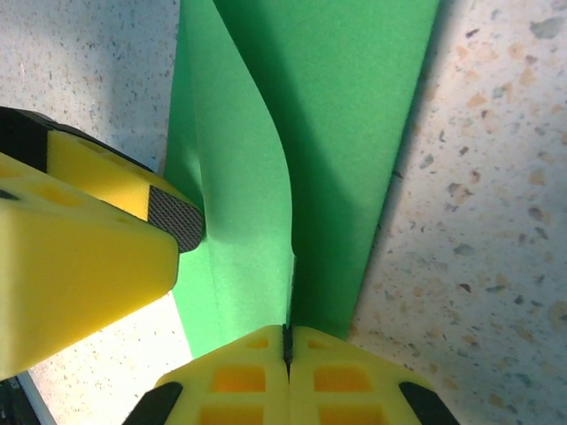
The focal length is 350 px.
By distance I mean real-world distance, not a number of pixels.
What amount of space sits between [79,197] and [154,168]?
7.3cm

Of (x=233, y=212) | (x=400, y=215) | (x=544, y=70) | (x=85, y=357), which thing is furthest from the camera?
(x=85, y=357)

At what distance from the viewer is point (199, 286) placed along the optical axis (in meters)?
0.136

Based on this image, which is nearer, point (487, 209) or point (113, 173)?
point (487, 209)

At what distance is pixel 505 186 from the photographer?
6.7 centimetres

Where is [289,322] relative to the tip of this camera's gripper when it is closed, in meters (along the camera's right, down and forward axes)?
(0.000, -0.004, 0.006)

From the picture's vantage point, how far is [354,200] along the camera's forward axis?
86mm

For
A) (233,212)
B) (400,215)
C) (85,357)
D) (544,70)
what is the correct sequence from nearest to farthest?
1. (544,70)
2. (400,215)
3. (233,212)
4. (85,357)

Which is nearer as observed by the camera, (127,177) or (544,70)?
(544,70)

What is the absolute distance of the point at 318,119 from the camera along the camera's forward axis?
0.292ft

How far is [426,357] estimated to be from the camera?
82mm

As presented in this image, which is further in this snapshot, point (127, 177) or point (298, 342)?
point (127, 177)

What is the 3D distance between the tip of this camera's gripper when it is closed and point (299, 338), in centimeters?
1.3

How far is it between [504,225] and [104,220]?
0.082m

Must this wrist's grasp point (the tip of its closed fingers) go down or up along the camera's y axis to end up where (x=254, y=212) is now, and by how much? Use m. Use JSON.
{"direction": "up", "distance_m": 0.036}

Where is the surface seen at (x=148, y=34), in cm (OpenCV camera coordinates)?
(-5.6, -7.4, 14.0)

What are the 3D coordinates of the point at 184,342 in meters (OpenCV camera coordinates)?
(-0.044, 0.055, 0.151)

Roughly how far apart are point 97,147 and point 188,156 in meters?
0.036

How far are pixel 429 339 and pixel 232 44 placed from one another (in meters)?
0.095

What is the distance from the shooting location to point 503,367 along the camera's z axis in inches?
2.82

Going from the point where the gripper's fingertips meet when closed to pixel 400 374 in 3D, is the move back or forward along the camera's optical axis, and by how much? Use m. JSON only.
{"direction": "back", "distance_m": 0.028}

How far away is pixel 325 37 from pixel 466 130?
4.0cm

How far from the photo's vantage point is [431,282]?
7.9 centimetres

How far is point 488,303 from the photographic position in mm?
72

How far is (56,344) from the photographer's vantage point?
0.224ft

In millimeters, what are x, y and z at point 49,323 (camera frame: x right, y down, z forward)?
(-46, 21, 66)
